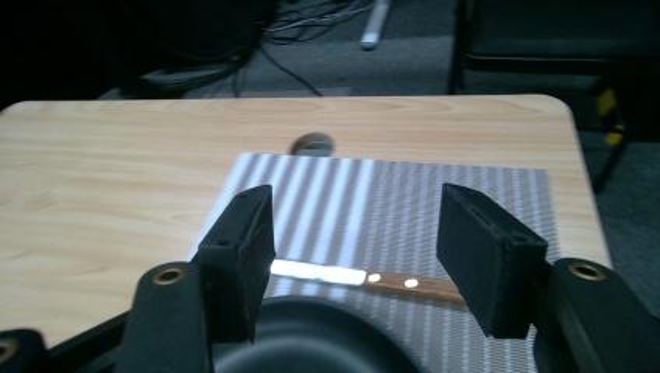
hey which is further back, the surface at (593, 73) or the knife at (358, 278) Answer: surface at (593, 73)
Could you figure out which of the surface at (433, 202) and the surface at (301, 305) is farther away? Answer: surface at (433, 202)
What depth would a depth sensor at the camera report for the surface at (508, 232) (inches)? Number only. Answer: 2.7
